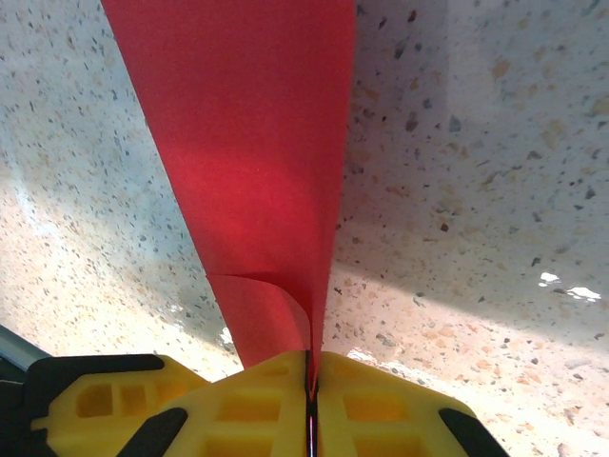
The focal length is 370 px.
How long would a straight line from point [29, 404] to point [266, 231] be? I need it in centimeters. Answer: Straight line: 8.2 centimetres.
So how far away from us is point [266, 231] in this picture? I need it in centimeters. Answer: 11.7 centimetres or so.
Out of point [199, 328] and point [29, 404], which is closer in? Answer: The nearer one is point [29, 404].
Please report the distance between the lens and point [93, 392]. I need it in centimeters. Answer: 11.3 centimetres from the camera.
If I'm looking through this camera, how far away is point [425, 200]? I need it in centimeters. Answer: The depth is 9.5 centimetres.
camera to point [412, 85] distance pls
I need it in centimeters. Answer: Its depth is about 8.5 centimetres.
